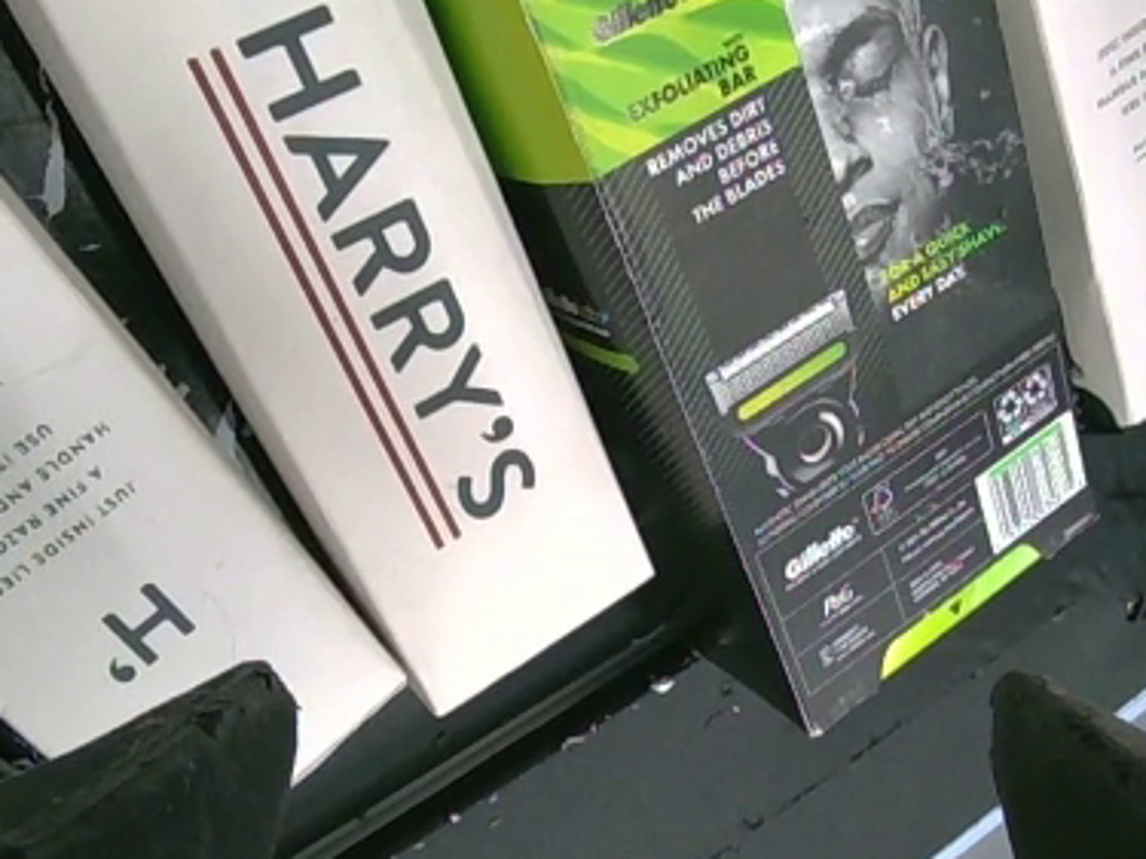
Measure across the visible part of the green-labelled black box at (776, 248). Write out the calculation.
Physical size ~ 10.3 cm
Endpoints: (568, 332), (1022, 150)
Size in the image = sqrt((1022 - 568)**2 + (332 - 150)**2) = 489 px
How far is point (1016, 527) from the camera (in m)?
0.29
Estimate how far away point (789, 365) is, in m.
0.24
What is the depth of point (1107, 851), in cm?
11.4
